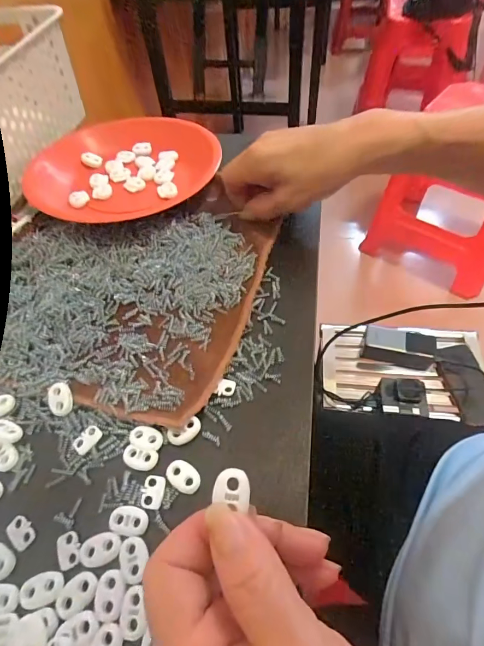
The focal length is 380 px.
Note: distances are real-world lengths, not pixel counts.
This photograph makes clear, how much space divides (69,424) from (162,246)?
169 millimetres

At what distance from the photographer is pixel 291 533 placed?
0.551 feet

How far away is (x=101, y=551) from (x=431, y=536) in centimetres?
23.3

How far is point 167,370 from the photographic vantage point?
273 millimetres

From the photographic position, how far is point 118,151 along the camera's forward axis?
43.7cm

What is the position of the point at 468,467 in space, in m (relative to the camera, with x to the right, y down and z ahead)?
(0.198, 0.126, 0.329)

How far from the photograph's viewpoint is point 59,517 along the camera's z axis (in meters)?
0.224

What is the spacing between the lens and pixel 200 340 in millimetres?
285

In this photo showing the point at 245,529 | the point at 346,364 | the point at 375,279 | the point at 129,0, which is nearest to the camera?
the point at 245,529

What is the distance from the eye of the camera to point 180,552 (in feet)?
0.466

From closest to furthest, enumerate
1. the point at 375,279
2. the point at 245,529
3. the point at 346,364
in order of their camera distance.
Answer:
the point at 245,529
the point at 346,364
the point at 375,279

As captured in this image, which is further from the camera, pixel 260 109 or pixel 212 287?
pixel 260 109

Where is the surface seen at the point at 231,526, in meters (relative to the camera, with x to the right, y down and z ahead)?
(-0.004, 0.078, 0.144)

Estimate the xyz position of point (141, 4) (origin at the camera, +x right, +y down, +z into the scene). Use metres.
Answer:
(-0.242, -0.770, 0.911)

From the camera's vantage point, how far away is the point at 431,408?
698 millimetres

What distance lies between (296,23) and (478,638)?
113.7 centimetres

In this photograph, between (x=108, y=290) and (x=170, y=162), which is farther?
(x=170, y=162)

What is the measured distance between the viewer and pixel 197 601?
132 millimetres

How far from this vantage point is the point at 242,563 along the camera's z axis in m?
0.132

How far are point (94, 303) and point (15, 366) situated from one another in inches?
2.93

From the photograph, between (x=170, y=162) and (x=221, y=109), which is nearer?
(x=170, y=162)

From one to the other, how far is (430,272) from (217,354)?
4.119ft

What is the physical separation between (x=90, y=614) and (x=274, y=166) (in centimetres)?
31.3
